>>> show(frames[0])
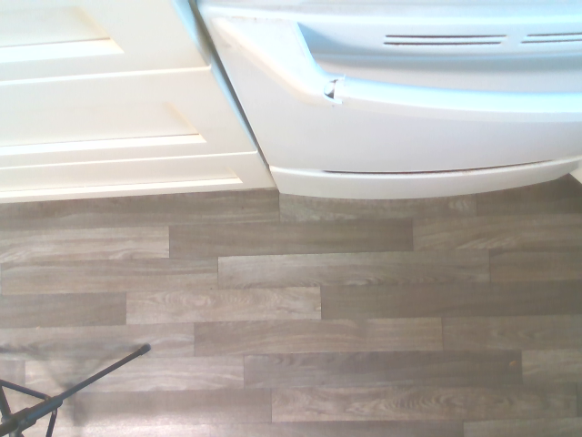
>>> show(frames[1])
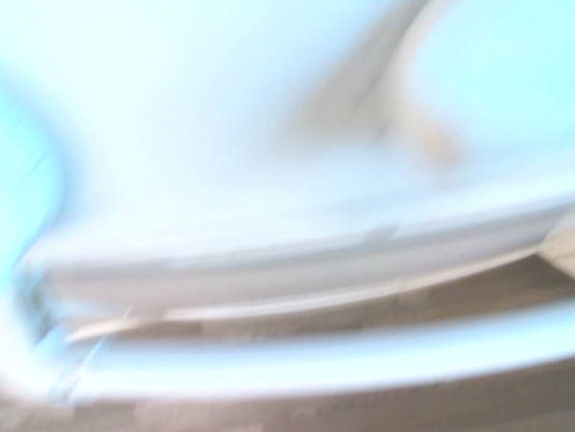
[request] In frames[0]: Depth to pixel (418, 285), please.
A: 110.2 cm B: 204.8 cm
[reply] A
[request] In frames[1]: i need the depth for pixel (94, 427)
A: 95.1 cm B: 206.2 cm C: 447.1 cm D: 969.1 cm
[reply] A
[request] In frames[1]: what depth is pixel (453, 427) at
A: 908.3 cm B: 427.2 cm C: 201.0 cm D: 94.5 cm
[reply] D
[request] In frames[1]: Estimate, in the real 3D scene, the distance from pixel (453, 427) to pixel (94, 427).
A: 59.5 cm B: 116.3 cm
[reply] A
